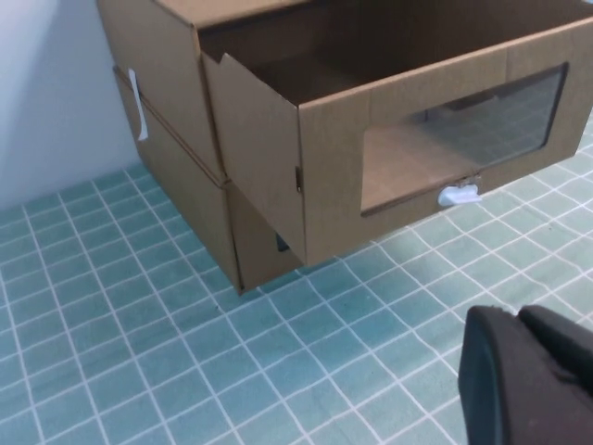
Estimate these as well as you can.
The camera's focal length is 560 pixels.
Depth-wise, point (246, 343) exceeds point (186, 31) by 11.0 centimetres.
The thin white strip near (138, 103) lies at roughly 65.9 centimetres from the camera.
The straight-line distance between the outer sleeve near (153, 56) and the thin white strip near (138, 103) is 13.7 centimetres.
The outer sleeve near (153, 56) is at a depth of 53.3 centimetres.
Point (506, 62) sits 38.6 centimetres from the camera.
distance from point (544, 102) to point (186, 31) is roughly 28.9 centimetres
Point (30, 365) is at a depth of 53.7 centimetres.
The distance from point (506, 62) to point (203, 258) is 38.1 centimetres.
